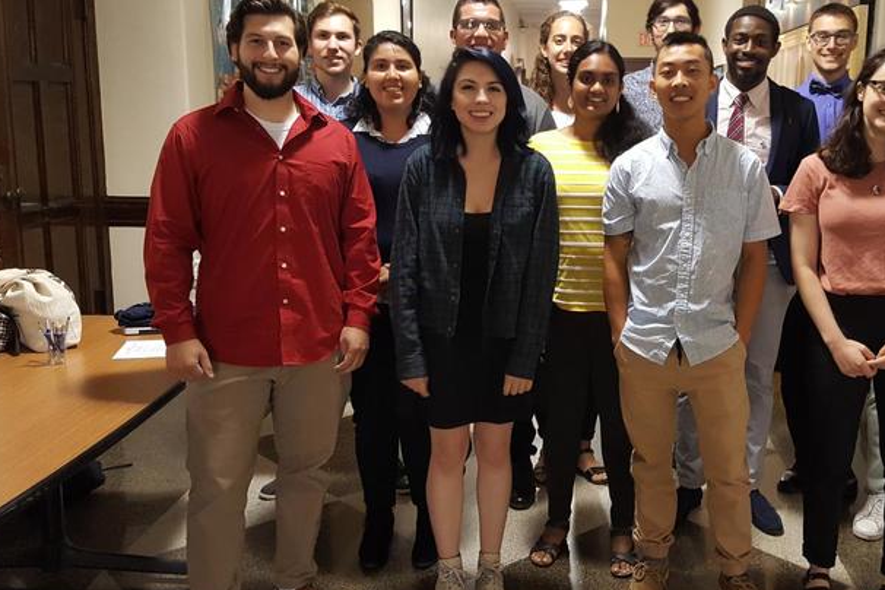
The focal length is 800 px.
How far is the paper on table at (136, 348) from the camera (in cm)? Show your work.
Edges: (113, 354), (166, 352)
Real span ≈ 16.8 cm
Apparent span = sqrt((166 - 113)^2 + (354 - 352)^2) = 53 px
Depth = focal length * real span / apparent span = 800 * 16.8 / 53 = 253.6 cm
